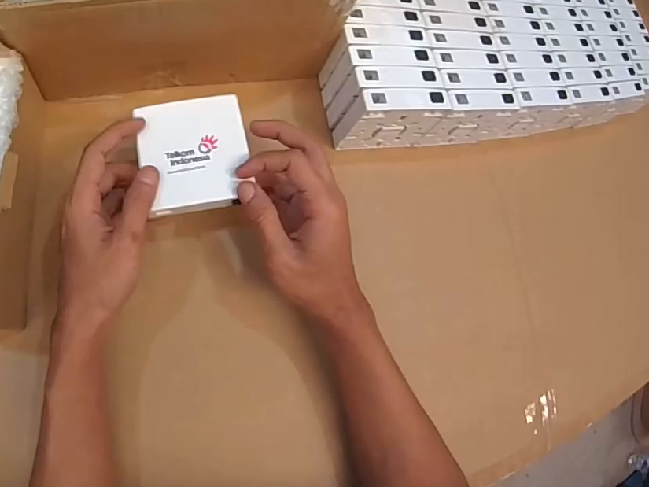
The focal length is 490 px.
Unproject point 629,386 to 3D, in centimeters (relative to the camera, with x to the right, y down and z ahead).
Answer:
(45.1, 21.2, 57.2)

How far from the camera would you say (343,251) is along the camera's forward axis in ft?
1.196

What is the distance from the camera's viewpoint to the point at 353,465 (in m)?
0.384

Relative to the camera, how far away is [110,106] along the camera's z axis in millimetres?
403

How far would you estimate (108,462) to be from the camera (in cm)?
31.6

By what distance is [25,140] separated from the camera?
0.361 m

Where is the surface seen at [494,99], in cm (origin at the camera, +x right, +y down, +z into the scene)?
(16.9, -12.8, 43.2)

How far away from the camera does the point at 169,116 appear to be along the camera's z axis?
0.349 m

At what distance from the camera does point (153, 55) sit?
1.163 ft

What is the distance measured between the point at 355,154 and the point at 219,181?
0.167 m

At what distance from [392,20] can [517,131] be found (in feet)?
0.694

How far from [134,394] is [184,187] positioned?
178mm

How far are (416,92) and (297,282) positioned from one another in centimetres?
19.3

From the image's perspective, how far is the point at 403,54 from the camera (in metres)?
0.407

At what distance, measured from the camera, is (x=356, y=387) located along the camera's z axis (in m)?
0.370

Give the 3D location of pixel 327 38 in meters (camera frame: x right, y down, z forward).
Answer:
(0.009, -0.175, 0.393)
